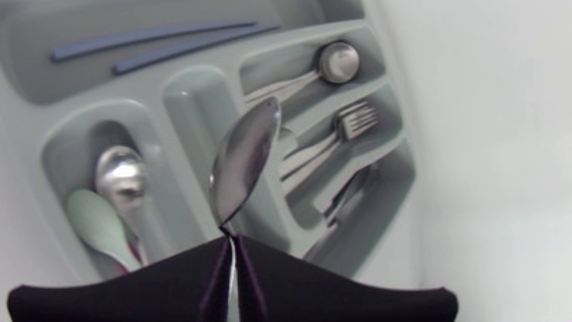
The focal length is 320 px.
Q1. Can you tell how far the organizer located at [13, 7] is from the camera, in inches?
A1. Approximately 4.1 in.

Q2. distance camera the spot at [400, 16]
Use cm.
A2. Approximately 55.4 cm.

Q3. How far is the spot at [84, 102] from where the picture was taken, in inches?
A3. Approximately 4.6 in.

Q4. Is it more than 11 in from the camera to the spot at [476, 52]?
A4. Yep.

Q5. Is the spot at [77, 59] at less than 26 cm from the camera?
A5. Yep.

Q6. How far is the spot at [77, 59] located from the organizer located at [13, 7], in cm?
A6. Approximately 5.1 cm.

